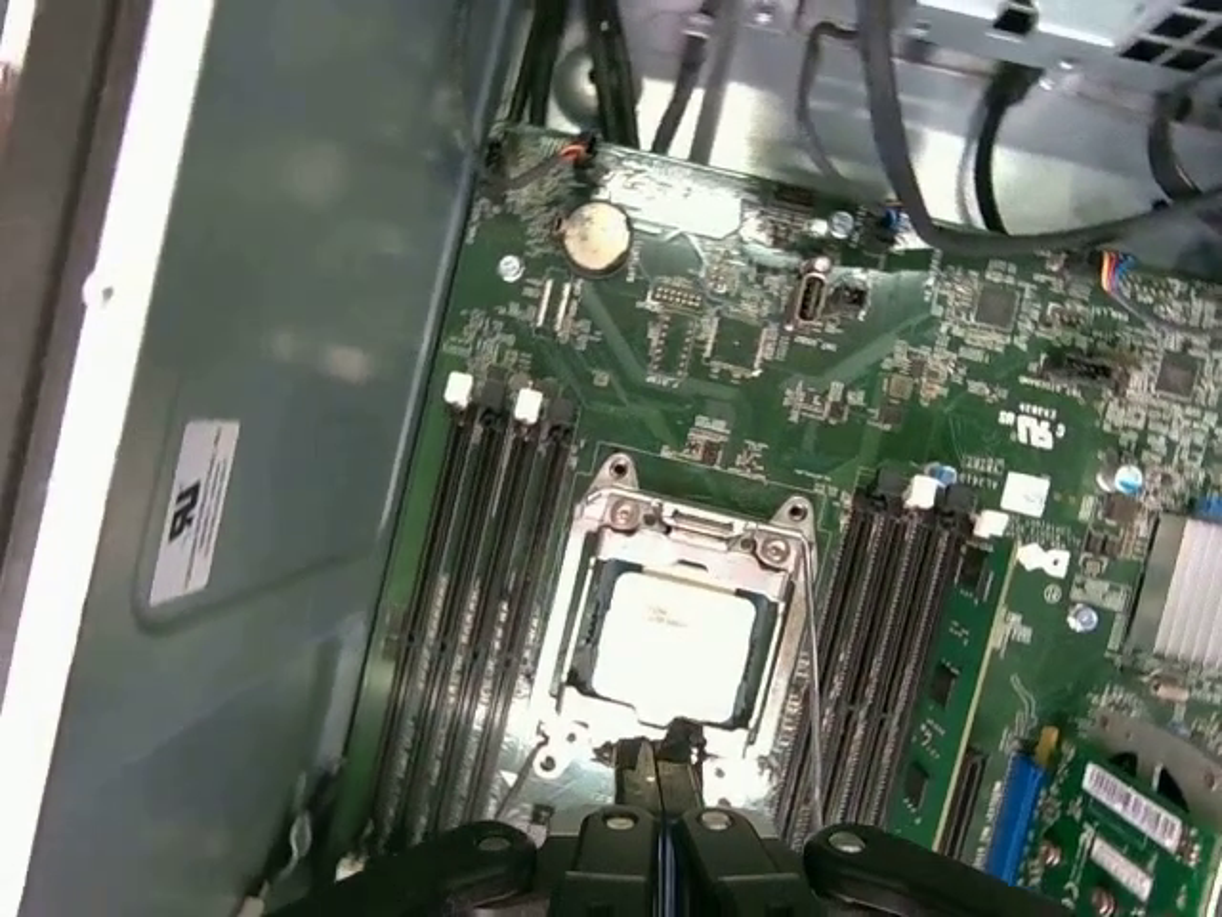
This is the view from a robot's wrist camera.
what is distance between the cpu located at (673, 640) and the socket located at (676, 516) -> About 0.04 m.
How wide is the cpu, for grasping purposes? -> About 0.04 m.
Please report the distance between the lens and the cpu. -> About 0.23 m.
